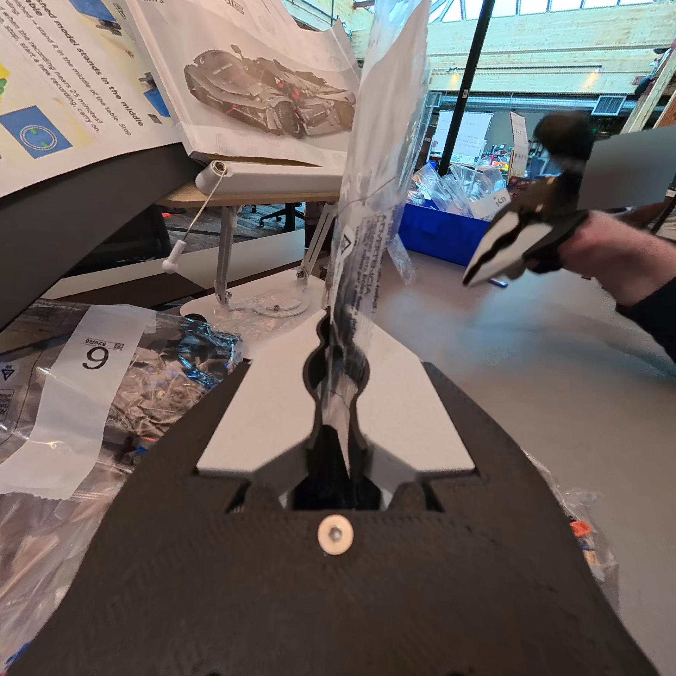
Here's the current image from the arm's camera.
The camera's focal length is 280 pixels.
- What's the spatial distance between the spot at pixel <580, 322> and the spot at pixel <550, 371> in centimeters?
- 19.5 cm
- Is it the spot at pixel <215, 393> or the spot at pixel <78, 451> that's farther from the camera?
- the spot at pixel <78, 451>
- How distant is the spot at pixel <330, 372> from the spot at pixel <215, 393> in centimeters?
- 4.7 cm
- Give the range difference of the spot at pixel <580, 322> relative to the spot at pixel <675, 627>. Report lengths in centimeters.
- 31.0 cm
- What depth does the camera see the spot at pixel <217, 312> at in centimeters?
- 35.7 cm
